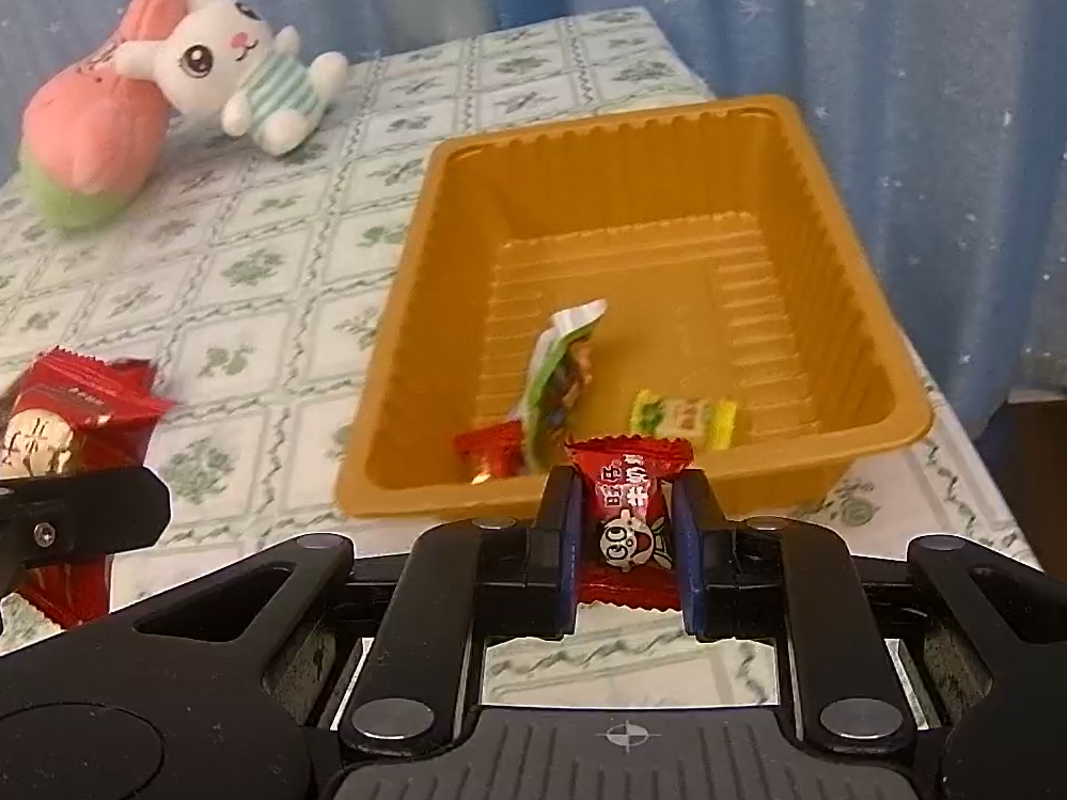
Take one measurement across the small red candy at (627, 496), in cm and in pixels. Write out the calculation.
Real span ≈ 3.0 cm
Edge pixels: (617, 606), (633, 434)
Span in pixels = √((633 - 617)² + (606 - 434)²) = 173 px
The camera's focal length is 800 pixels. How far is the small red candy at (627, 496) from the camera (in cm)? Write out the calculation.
Depth = focal length × real span / span in pixels = 800 × 3.0 / 173 = 13.9 cm
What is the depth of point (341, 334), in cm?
44.0
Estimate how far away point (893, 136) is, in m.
0.909
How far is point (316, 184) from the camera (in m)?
0.586
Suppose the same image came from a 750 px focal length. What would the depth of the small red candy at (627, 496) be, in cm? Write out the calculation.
Depth = focal length × real span / span in pixels = 750 × 3.0 / 173 = 13.0 cm
